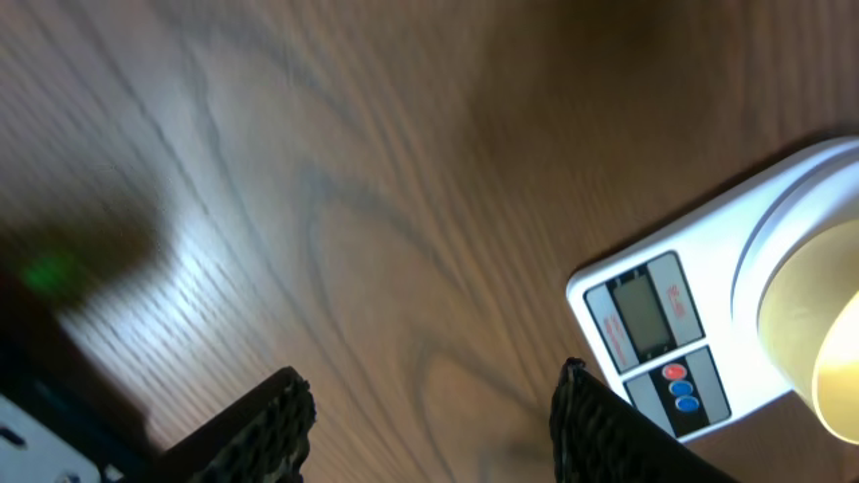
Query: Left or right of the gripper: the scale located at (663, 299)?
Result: right
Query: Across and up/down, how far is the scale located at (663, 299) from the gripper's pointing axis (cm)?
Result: 13.1 cm to the right; 6.5 cm down
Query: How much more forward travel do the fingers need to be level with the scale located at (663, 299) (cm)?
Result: 13.6 cm
